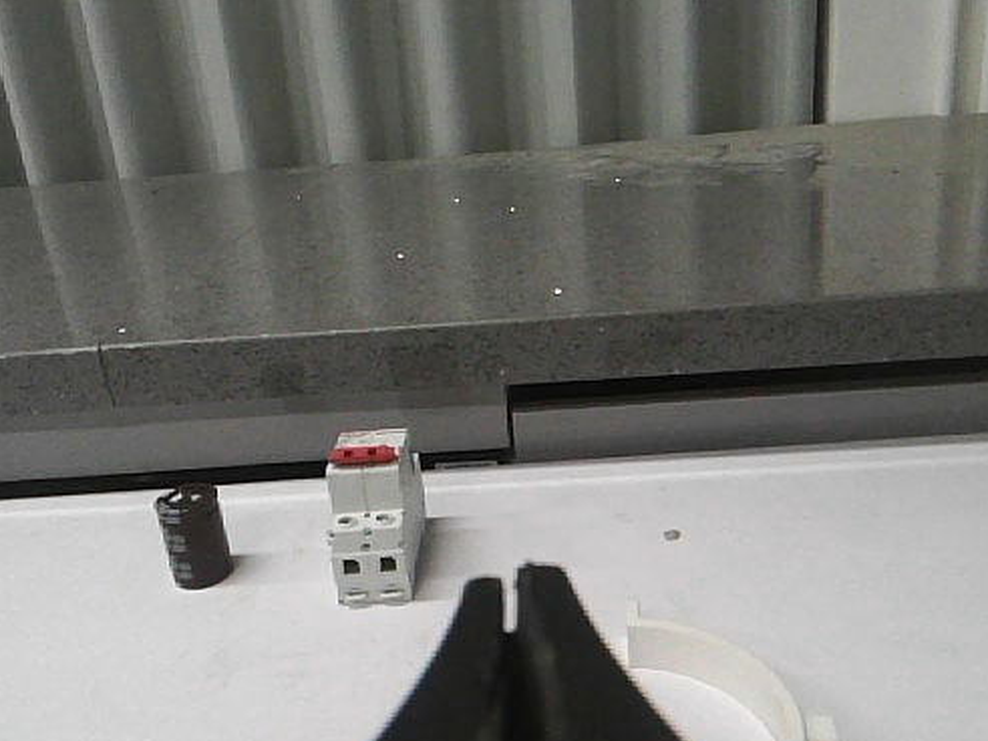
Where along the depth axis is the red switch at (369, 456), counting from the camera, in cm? 47.4 cm
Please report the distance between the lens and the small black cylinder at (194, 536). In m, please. 0.498 m
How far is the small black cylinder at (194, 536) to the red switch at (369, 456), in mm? 103 mm
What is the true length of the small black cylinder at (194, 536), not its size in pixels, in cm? 5.4 cm
